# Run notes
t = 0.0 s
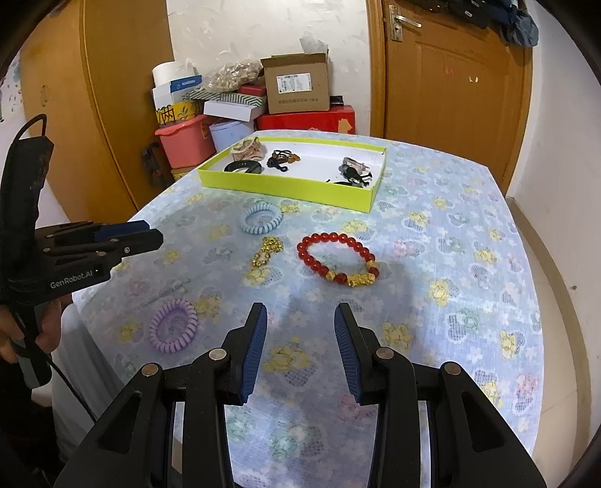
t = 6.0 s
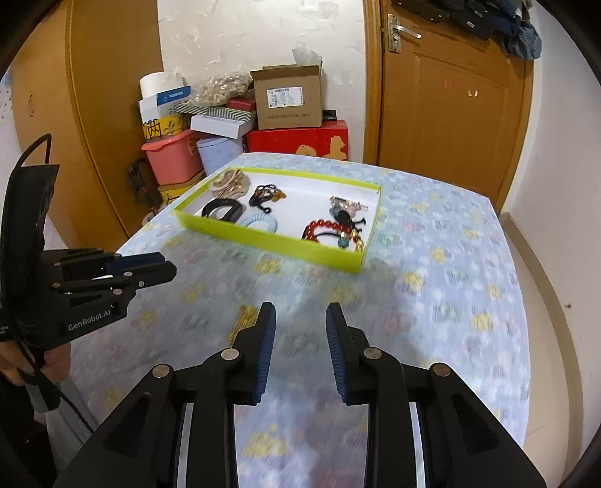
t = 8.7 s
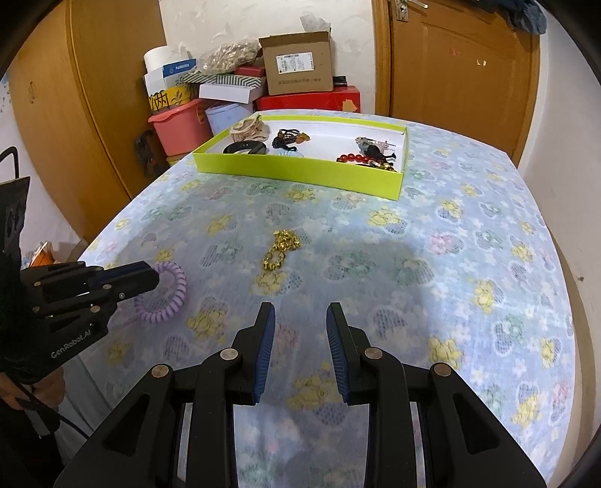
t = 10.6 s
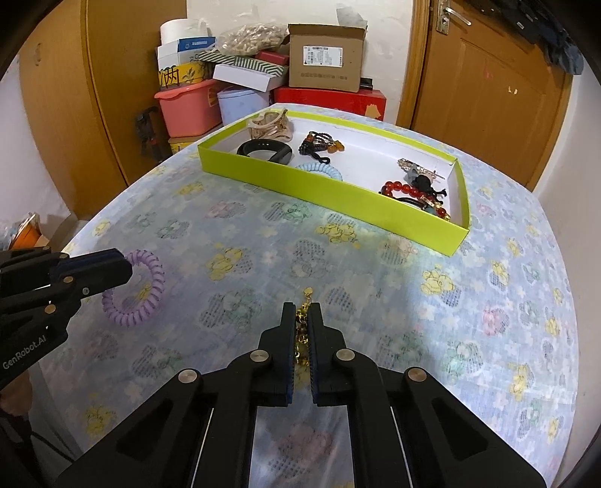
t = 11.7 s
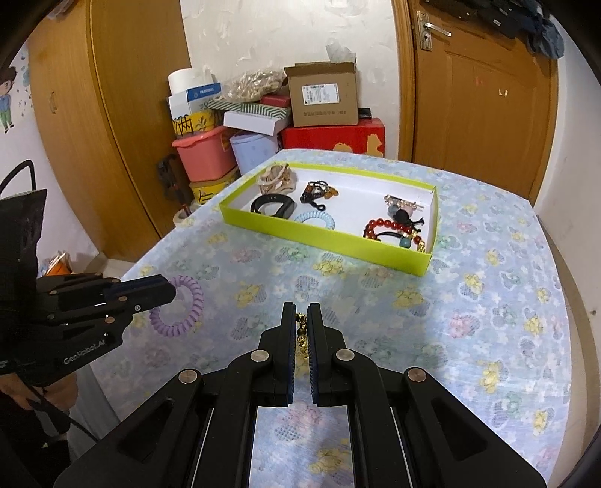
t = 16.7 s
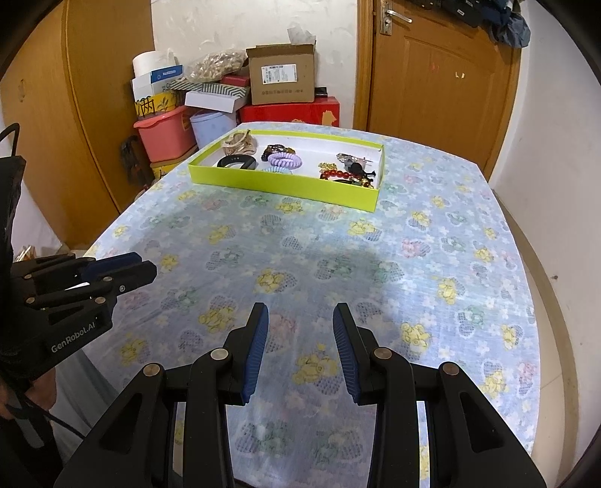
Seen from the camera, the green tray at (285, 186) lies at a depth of 0.277 m.
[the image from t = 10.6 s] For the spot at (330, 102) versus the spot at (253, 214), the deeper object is the spot at (330, 102).
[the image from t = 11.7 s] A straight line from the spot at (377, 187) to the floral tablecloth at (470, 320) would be 0.231 m long.
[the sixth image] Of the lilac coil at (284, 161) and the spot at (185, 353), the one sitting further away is the lilac coil at (284, 161).
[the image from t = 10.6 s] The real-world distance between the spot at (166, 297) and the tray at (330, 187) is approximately 0.149 m.
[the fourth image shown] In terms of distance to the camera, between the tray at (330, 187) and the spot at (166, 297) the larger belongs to the tray at (330, 187).
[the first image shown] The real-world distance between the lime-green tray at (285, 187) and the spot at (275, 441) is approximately 0.270 m.
